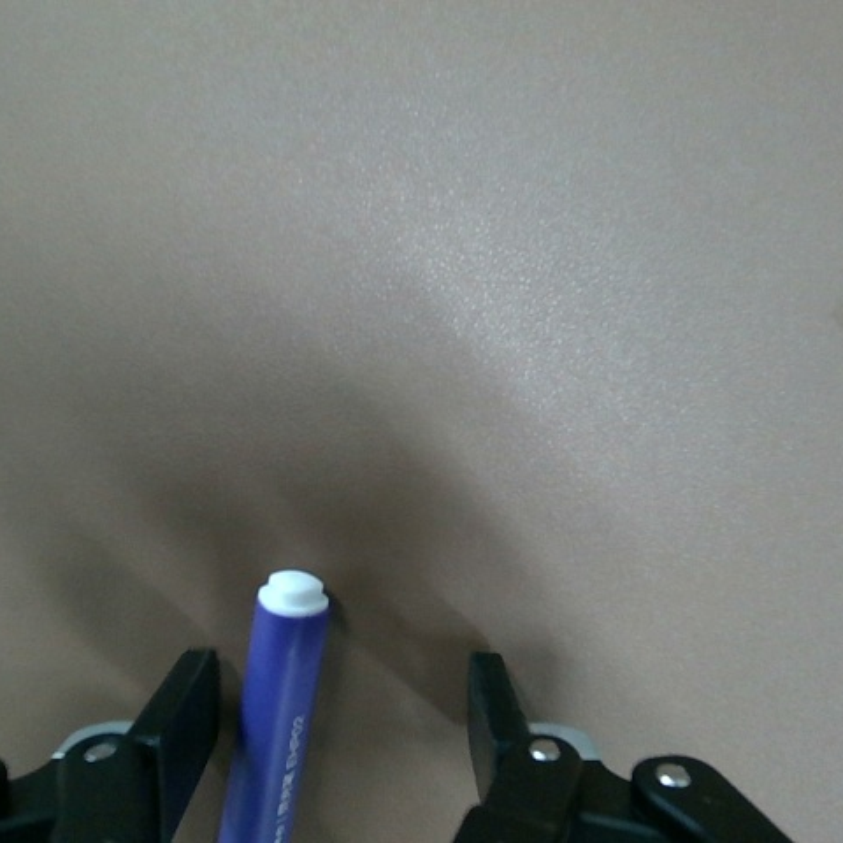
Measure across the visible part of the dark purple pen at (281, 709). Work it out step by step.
Physical size ~ 1.5 cm
Opposite edges: (241, 703), (312, 714)
Size in pixels = sqrt((312 - 241)**2 + (714 - 703)**2) = 72 px
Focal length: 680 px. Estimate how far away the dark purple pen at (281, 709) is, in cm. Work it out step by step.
Distance from the camera = focal length * physical size / size in pixels = 680 * 1.5 / 72 = 14.2 cm
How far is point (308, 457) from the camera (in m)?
0.146
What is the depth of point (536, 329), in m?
0.142
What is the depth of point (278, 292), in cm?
14.3
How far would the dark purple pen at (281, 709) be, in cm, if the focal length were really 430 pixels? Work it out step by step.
Distance from the camera = focal length * physical size / size in pixels = 430 * 1.5 / 72 = 9.0 cm
